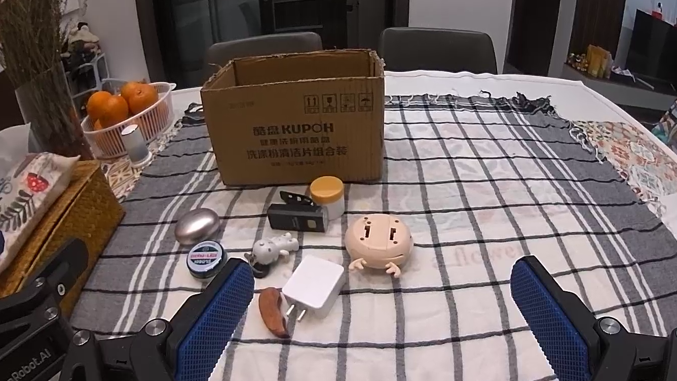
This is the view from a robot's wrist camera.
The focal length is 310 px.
[request] If held right in front of the wrist camera, which would block more of the view, the open cardboard box at (295, 120) or the beige toy?
[reply] the open cardboard box
[request] If one arm comes in from the left edge of the photo and another from the right, which arm is farther from the checked cloth at (478, 186), left or right?
[reply] left
[request] Suppose the checked cloth at (478, 186) gets flicked horizontally so it leaves the picture as soon as possible. Does it go right or left?
[reply] right
